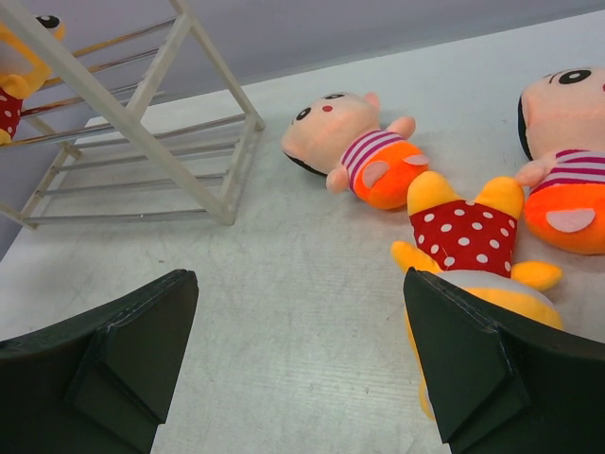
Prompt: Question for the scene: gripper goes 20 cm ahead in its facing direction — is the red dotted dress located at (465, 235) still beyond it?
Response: no

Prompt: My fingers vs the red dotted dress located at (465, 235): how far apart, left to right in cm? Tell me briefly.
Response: Just about 13.7 cm right.

